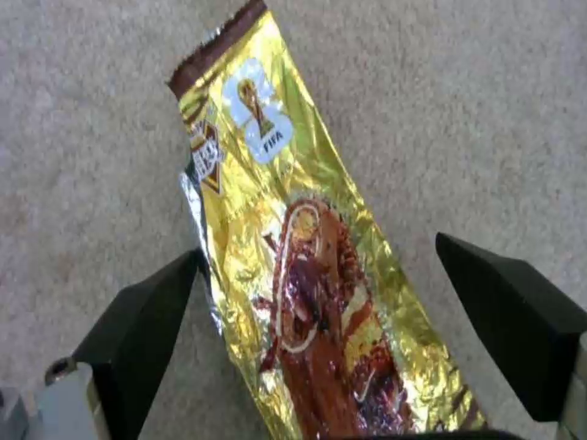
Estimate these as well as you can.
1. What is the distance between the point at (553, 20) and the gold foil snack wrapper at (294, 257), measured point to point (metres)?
Looks like 0.192 m.
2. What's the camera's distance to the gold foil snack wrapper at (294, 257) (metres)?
Depth: 0.119 m.
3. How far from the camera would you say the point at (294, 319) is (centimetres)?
The point at (294, 319) sits about 11.6 cm away.
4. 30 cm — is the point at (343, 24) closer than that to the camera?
Yes
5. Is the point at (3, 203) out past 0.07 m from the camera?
Yes
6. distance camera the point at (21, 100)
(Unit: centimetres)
Roughly 13.1 cm from the viewpoint.
